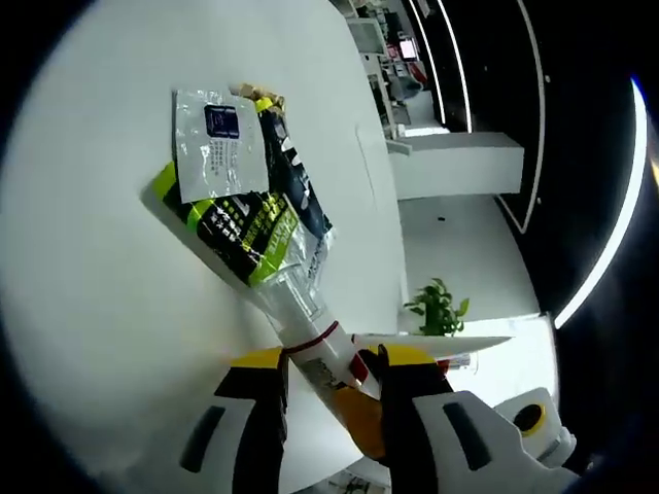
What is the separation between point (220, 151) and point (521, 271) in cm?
348.1

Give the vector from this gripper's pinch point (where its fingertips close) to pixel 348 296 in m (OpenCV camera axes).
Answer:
(0.021, 0.019, 0.176)

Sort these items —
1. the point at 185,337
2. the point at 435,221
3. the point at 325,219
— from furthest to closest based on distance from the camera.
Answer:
1. the point at 435,221
2. the point at 325,219
3. the point at 185,337

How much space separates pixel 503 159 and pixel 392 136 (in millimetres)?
1697

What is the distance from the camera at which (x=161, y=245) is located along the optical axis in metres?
0.074

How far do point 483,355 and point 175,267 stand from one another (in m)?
2.732

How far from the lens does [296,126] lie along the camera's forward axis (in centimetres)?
18.9

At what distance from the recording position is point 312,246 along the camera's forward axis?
0.638ft

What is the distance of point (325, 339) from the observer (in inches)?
4.10

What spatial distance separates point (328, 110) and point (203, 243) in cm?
27.2

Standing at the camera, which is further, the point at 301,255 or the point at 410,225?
the point at 410,225

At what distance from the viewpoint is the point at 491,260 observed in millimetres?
2553

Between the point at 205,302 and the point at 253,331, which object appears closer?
the point at 205,302

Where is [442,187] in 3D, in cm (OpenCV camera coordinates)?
(154.8, -86.1, 281.1)

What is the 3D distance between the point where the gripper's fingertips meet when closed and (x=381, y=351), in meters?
0.037

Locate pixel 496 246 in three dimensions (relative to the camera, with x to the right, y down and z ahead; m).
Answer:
(2.468, -0.014, 2.673)

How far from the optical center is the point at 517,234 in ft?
8.668

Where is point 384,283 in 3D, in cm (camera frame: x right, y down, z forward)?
(13.8, 10.1, 59.4)

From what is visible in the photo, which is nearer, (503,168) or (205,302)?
(205,302)

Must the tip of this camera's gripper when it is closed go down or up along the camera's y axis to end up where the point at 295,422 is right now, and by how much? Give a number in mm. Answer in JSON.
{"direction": "down", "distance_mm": 109}

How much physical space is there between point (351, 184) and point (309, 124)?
5.86 inches

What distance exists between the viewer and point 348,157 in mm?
344

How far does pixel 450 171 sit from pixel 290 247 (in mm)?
3111

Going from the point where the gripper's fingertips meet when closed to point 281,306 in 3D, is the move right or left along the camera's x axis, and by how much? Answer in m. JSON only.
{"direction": "left", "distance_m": 0.024}

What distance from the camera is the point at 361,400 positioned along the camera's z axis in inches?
3.50

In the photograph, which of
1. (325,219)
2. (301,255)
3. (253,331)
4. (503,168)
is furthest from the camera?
(503,168)

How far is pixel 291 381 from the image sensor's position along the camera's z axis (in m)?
0.156
